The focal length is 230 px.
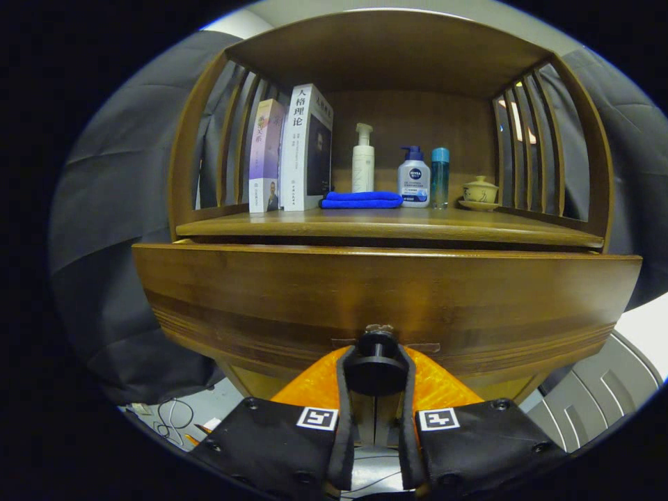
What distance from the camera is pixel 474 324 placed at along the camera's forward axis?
4.64 inches

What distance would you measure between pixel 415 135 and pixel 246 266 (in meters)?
0.51

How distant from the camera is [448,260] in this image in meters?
0.11

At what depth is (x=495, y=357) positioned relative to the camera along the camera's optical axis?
0.12 meters

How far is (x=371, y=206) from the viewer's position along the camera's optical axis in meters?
0.37

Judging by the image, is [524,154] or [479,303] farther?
[524,154]

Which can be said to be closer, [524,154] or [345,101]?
[524,154]

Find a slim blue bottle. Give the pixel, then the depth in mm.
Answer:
[440,177], 382 mm

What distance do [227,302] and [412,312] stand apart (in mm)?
136

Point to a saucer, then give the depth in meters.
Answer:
(479, 206), 0.373 meters

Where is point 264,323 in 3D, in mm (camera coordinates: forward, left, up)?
(157, 54, -61)

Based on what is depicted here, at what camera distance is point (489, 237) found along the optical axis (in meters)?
0.16

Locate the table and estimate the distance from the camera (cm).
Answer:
[377, 226], 18.5 cm

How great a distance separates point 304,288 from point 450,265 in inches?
3.47

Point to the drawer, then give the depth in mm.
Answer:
(384,291), 126 mm

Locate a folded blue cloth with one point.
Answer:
(361, 203)

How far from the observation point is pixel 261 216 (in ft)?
1.00

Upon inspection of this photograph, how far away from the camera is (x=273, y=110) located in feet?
1.06

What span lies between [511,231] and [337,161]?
0.45m

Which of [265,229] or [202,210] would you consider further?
[202,210]

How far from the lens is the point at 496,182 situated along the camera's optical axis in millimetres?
418

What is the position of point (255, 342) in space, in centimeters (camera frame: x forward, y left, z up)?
(16.5, 6.8, -8.3)

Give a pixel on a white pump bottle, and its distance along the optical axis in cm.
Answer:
(362, 160), 40.9 cm
